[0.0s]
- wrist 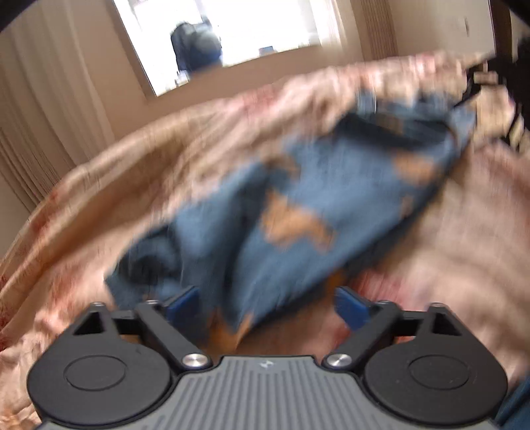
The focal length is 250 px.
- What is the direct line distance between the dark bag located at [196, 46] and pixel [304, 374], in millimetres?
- about 1855 millimeters
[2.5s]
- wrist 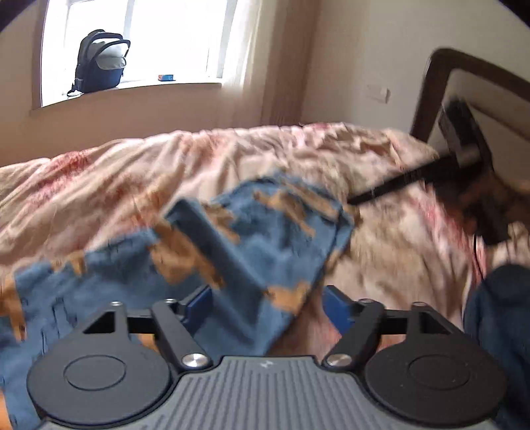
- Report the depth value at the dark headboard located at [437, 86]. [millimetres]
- about 665 millimeters
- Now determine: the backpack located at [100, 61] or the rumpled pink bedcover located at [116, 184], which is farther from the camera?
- the backpack
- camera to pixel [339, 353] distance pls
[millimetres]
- about 61 millimeters
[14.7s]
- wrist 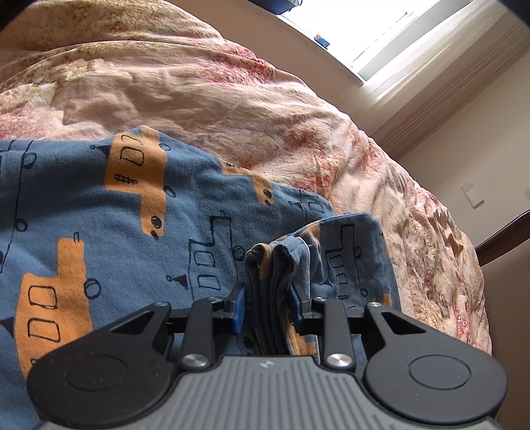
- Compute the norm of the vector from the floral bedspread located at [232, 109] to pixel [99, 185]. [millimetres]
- about 154 millimeters
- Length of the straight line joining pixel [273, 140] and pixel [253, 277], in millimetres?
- about 174 millimeters
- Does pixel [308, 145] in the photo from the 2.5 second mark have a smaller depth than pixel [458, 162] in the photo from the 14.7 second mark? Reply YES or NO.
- YES
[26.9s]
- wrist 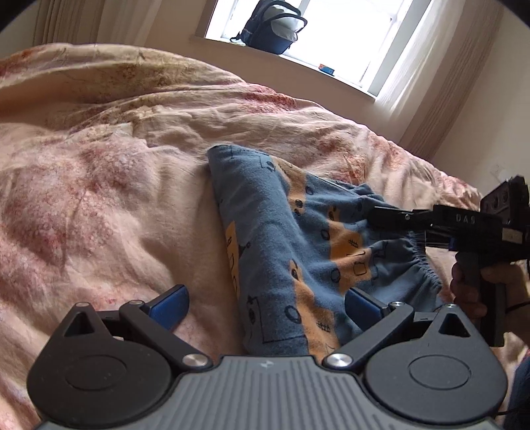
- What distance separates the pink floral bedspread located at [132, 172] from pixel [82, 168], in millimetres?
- about 48 millimeters
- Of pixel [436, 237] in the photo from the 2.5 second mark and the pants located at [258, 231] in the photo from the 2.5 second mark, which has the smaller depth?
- the pants located at [258, 231] in the photo from the 2.5 second mark
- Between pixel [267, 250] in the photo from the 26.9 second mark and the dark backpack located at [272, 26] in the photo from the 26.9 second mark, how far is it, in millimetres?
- about 1696 millimeters
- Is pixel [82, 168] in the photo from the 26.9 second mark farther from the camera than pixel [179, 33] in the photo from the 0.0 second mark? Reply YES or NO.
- NO
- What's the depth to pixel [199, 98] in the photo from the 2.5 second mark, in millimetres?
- about 1447 millimeters
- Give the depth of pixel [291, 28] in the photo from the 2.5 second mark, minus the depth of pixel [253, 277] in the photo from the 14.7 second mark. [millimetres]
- 1091 millimeters
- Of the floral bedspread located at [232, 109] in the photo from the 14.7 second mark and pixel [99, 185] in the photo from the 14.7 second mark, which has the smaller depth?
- pixel [99, 185] in the photo from the 14.7 second mark
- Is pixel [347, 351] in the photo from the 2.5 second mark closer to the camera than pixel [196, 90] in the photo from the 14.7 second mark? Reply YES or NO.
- YES
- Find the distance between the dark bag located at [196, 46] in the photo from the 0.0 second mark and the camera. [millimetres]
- about 1287 millimeters
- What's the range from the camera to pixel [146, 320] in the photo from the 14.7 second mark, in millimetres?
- about 82 millimeters
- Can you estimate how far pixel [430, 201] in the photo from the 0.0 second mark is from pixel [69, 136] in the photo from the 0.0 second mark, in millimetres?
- about 1938 millimeters
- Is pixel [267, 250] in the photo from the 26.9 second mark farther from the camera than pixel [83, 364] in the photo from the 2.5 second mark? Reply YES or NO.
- YES
